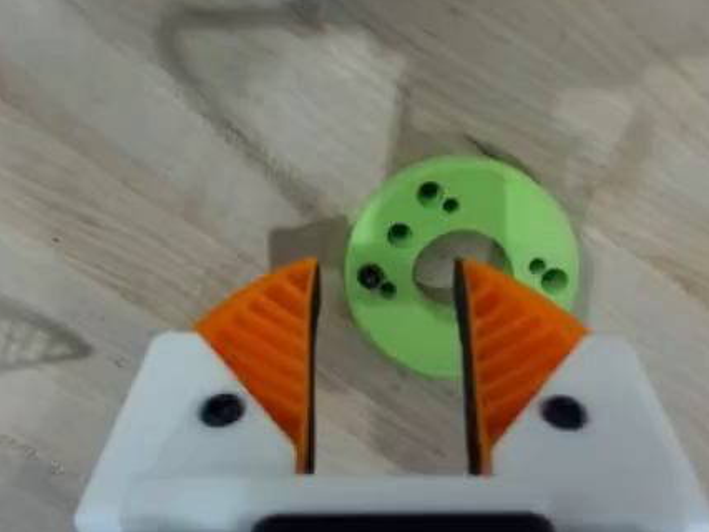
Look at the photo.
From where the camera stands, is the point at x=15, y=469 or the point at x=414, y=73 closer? It looks like the point at x=414, y=73 is nearer.
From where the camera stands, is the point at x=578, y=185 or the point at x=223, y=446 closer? It looks like the point at x=223, y=446 is nearer.
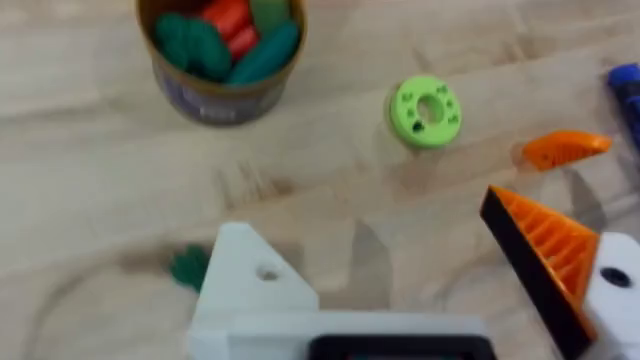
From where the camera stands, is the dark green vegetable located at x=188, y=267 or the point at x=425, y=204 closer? It looks like the dark green vegetable located at x=188, y=267 is nearer.
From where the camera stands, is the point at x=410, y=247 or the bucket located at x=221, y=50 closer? It looks like the bucket located at x=221, y=50 is nearer.
